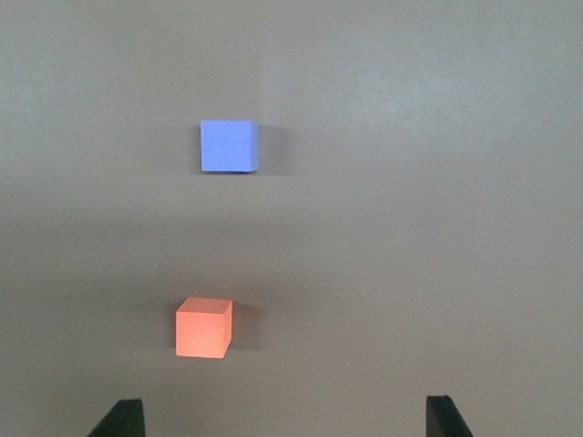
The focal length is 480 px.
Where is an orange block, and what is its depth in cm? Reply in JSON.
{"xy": [203, 318], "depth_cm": 61.1}
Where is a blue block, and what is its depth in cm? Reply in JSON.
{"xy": [230, 141], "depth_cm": 57.0}
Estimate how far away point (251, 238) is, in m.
0.65
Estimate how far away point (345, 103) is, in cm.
61.8
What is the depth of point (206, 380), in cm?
69.2
